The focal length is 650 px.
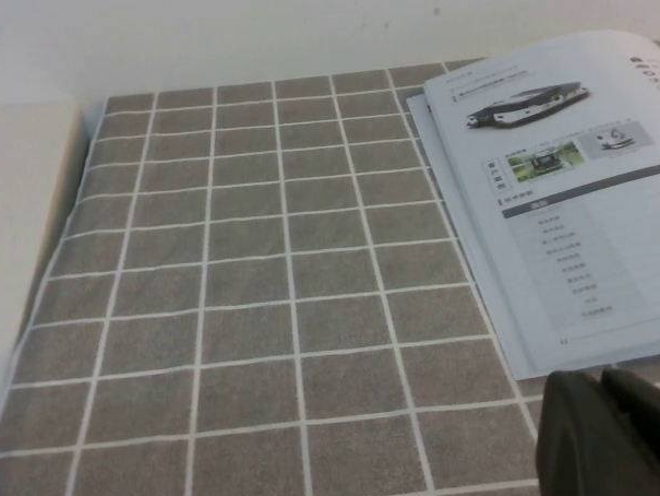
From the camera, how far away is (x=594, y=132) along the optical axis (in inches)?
16.34

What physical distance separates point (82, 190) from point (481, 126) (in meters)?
0.28

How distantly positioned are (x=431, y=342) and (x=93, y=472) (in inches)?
6.48

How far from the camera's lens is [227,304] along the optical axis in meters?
0.36

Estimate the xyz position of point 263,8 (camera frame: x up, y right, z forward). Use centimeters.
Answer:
(19.6, -5.4, 53.7)

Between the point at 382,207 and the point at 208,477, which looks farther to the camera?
the point at 382,207

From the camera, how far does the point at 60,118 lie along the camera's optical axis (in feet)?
1.79

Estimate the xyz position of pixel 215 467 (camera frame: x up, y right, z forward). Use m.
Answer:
(-0.093, -0.048, 0.279)

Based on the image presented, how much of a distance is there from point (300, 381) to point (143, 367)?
0.261 feet

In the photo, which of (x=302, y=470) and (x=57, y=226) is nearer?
(x=302, y=470)

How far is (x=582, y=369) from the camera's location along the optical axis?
0.31 m

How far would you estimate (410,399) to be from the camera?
0.981ft

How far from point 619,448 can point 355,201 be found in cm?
34.8

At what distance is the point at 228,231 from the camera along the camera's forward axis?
1.345 feet

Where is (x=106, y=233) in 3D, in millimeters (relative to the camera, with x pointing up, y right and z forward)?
(9, -141, 417)

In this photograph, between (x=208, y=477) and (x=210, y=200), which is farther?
(x=210, y=200)

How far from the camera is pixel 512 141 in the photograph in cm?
43.8

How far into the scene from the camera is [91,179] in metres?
0.47

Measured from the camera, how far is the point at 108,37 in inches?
21.16

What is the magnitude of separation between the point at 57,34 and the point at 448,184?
33.8 centimetres

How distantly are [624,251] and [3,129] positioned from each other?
1.547ft
